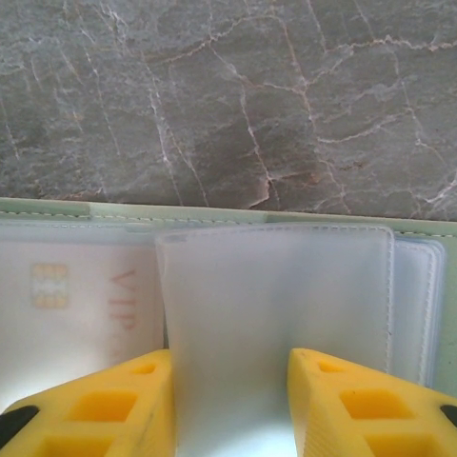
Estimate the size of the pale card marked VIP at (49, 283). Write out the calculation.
True span ≈ 1.1 cm
Endpoints: (49, 263), (49, 308)
Apparent span = 308 - 263 = 45 px
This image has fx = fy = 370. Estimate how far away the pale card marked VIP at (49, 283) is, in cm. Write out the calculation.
Depth = focal length · true span / apparent span = 370 · 1.1 / 45 = 9.0 cm
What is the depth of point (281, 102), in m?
0.088
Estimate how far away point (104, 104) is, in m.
0.089
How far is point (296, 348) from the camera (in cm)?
8.8
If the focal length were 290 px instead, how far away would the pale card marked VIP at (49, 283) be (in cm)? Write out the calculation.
Depth = focal length · true span / apparent span = 290 · 1.1 / 45 = 7.1 cm
